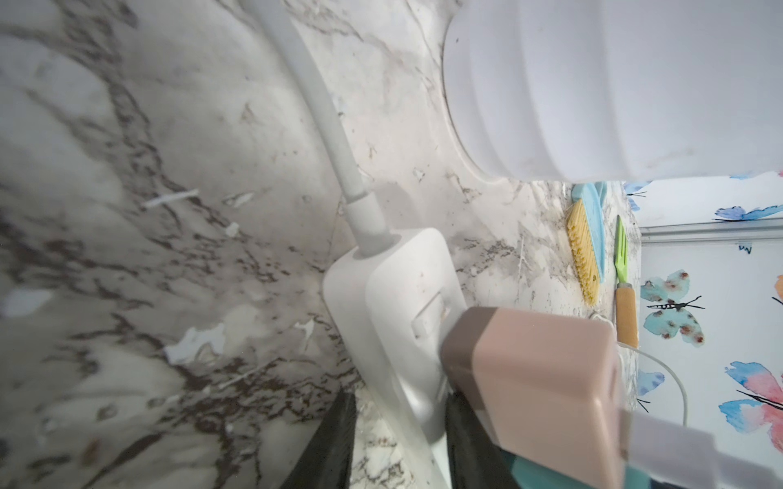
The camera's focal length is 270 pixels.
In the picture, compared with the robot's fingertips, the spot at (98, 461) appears lower.
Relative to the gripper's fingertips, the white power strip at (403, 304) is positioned 0 cm to the right, 4 cm up and 0 cm back.
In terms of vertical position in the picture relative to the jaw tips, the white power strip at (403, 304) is further up.
